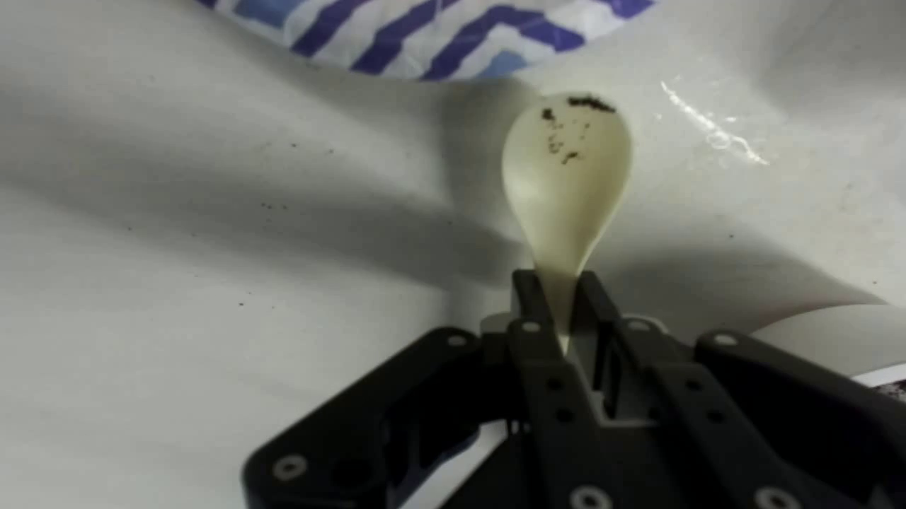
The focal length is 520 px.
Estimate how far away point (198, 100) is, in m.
0.154
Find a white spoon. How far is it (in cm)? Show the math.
Location: (558, 188)
Endpoints: (505, 194), (603, 231)
Size in the image = sqrt((603 - 505)^2 + (231 - 194)^2) = 105 px
True size ≈ 3.1 cm
Distance = focal length * true size / size in the image = 520 * 3.1 / 105 = 15.4 cm
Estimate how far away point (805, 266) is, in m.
0.185
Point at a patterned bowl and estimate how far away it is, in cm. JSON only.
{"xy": [454, 36], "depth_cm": 10.4}
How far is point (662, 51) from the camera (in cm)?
14.1
